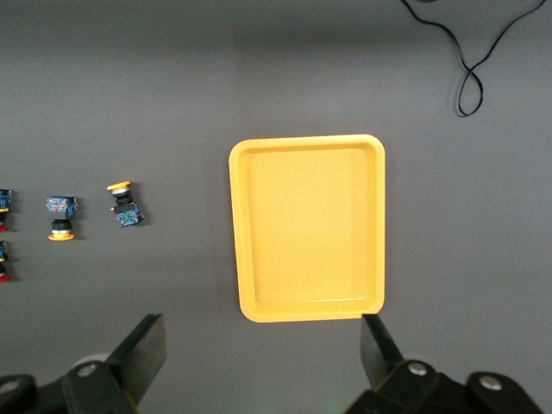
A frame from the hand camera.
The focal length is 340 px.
Straight-line distance, the yellow tray located at (309, 226) to the spot at pixel (410, 328): 28.6 centimeters.
The Euclidean distance from the spot at pixel (323, 278) to the spot at pixel (125, 257) measures 38.0 centimeters.
The 3D distance between the spot at pixel (304, 237) and the spot at pixel (327, 141) comes to 17.8 centimeters.
Measured in 3D, the distance from the spot at pixel (332, 193) to the spot at pixel (309, 116) is 14.3 centimeters.
The camera sees the yellow tray located at (309, 226) at a depth of 61.4 centimeters.
By my estimate, the spot at pixel (332, 193) is 60.4 centimeters from the camera.
The spot at pixel (410, 328) appears at a camera distance of 64.9 centimeters.
